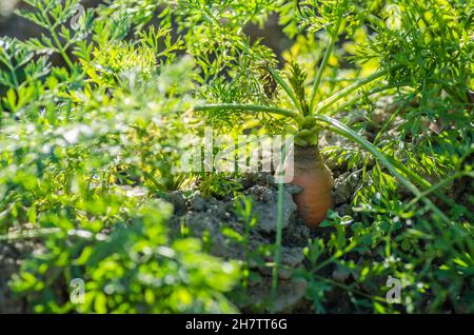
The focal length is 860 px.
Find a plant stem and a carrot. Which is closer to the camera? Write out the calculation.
Plant stem: at (278, 227), depth: about 62.6 cm
Carrot: at (311, 184), depth: about 76.1 cm
Depths: 62.6 < 76.1
Closer: plant stem
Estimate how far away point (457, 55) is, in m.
0.716
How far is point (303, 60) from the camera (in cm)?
81.8
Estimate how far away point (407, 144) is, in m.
0.757
